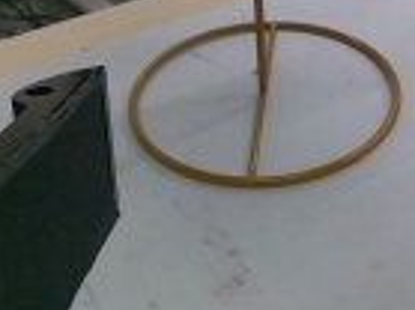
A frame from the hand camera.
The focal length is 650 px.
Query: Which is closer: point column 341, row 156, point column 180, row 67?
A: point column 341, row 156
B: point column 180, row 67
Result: A
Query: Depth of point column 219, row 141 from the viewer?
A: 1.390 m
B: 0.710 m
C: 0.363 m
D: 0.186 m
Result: C
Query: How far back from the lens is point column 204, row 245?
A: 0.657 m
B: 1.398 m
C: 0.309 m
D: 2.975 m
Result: C
